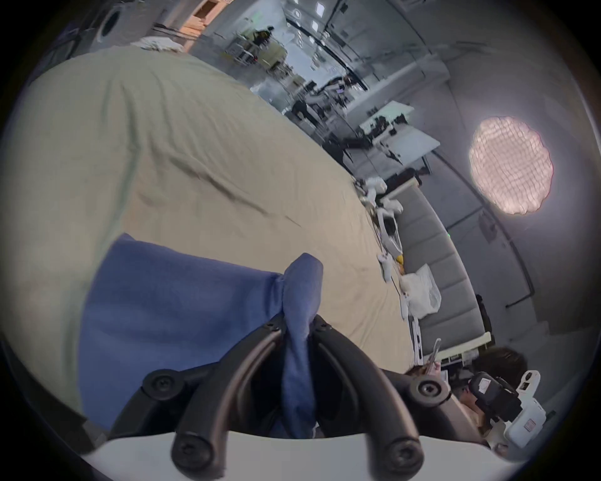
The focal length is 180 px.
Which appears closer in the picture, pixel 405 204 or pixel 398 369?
pixel 398 369

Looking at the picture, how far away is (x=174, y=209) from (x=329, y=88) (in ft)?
13.821

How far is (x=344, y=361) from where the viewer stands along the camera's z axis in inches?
2.37

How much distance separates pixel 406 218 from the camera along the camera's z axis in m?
1.065

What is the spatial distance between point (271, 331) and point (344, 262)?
38.3 centimetres

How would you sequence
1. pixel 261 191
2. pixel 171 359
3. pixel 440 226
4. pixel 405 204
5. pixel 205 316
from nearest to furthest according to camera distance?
1. pixel 171 359
2. pixel 205 316
3. pixel 261 191
4. pixel 440 226
5. pixel 405 204

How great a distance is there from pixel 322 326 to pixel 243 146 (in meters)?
0.413

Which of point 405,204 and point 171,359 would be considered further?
point 405,204

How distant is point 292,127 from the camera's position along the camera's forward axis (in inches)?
29.96

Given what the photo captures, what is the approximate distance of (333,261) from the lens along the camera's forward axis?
40.8 cm

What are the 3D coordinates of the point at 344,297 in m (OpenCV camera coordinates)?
(0.095, 0.124, 0.369)

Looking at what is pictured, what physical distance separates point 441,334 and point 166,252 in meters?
1.084

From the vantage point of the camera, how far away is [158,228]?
0.529 ft

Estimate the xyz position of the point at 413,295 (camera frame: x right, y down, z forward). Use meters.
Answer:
(0.539, 0.261, 0.710)

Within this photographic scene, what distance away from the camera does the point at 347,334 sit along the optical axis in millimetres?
316

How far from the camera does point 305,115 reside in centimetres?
312.7

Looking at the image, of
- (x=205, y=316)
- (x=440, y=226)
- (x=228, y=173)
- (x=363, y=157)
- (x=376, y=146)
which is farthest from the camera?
(x=363, y=157)

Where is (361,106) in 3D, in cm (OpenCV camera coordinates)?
(193.8, -429.8, 440.8)

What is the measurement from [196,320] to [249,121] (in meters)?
0.557

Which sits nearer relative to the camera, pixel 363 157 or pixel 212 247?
pixel 212 247

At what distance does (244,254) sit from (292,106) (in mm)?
4444

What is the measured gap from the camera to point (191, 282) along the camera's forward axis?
0.486ft

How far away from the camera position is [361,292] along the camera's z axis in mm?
443
